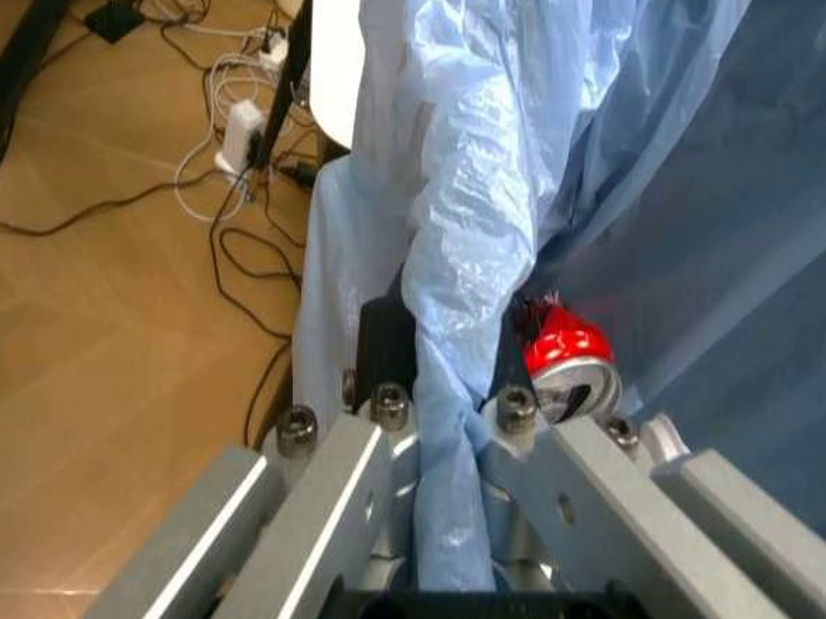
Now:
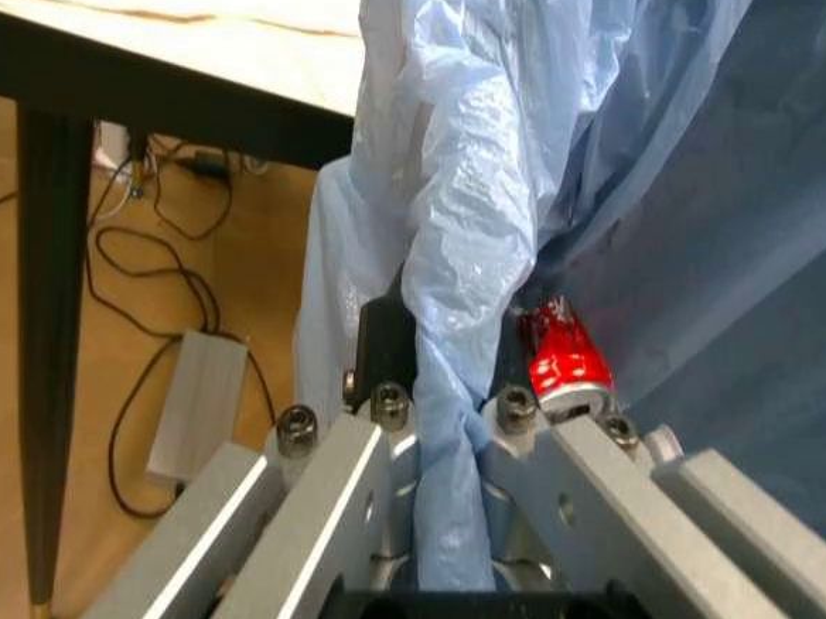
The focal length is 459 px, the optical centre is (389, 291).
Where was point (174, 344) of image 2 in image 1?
[290, 344]
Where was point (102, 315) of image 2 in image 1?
[230, 312]
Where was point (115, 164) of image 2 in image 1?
[235, 170]
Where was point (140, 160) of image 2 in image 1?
[259, 168]
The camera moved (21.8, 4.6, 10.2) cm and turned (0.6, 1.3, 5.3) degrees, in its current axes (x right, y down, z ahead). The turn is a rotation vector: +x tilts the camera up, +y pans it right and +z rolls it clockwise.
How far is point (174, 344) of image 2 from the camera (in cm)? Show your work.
Match in image 1: (290, 344)
Lens distortion: small, but non-square pixels can throw off triangulation
Depth ~ 100.6 cm
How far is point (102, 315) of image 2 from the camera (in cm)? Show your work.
Match in image 1: (230, 312)
Lens distortion: small
With the camera's turn undone = (230, 312) rotated by (-0.6, -1.3, -5.3) degrees = (221, 332)
Disparity in x = 221 - 102 = 119 px
Pixels from centre = 221 - 389 = -168 px
Depth = (focal length * move right - pixels from centre * move ahead) / disparity = (459 * 21.8 - (-168) * 10.2) / 119 = (10006.2 - (-1713.6)) / 119 = 11719.8 / 119 = 98.5 cm
